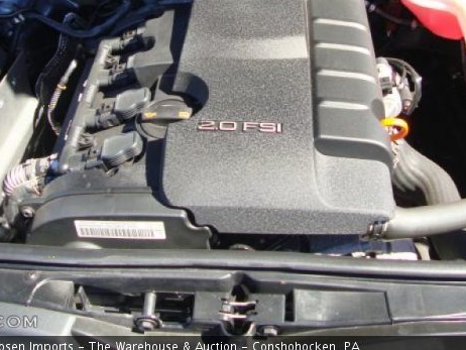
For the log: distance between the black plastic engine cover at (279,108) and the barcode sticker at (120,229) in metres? Approx. 0.30 metres.
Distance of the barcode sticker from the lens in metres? Approx. 1.20 metres.
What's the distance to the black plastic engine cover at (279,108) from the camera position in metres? Approx. 1.24 metres.
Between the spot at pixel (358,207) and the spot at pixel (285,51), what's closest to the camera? The spot at pixel (358,207).
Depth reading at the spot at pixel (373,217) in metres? Approx. 1.15 metres.
